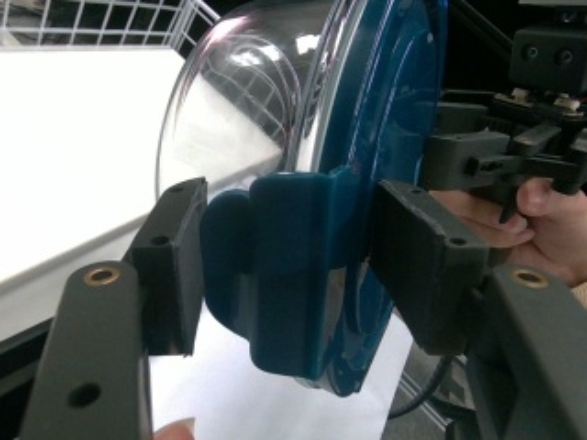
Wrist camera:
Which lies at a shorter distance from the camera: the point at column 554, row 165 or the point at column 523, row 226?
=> That's the point at column 554, row 165.
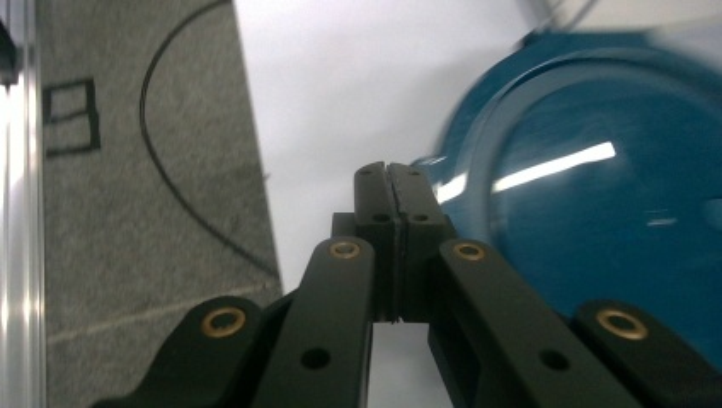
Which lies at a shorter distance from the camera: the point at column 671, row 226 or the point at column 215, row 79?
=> That's the point at column 671, row 226.
